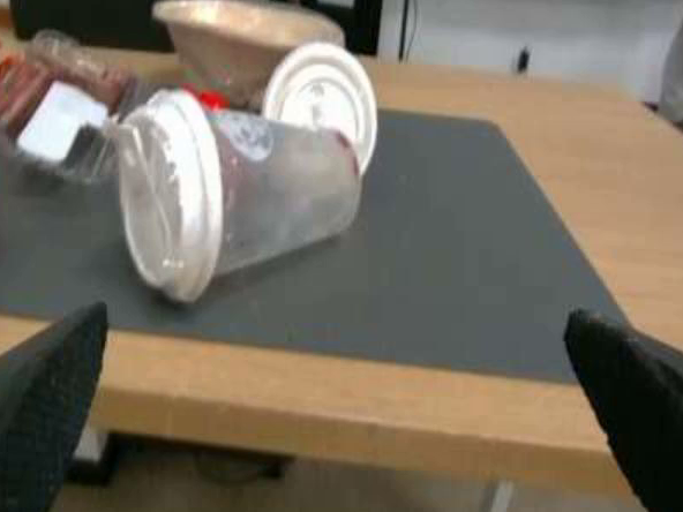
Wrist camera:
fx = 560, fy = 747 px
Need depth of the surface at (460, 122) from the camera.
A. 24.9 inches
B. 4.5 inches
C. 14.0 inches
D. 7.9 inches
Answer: A
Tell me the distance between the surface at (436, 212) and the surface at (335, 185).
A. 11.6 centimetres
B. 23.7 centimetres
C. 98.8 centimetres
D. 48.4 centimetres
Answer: A
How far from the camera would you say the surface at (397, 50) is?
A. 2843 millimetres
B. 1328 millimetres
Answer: A
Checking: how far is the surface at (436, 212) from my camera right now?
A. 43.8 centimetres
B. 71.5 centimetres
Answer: A
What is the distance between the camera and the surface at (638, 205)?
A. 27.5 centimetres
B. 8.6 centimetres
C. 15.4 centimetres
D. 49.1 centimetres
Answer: D
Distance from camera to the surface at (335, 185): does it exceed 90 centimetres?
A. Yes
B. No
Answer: B
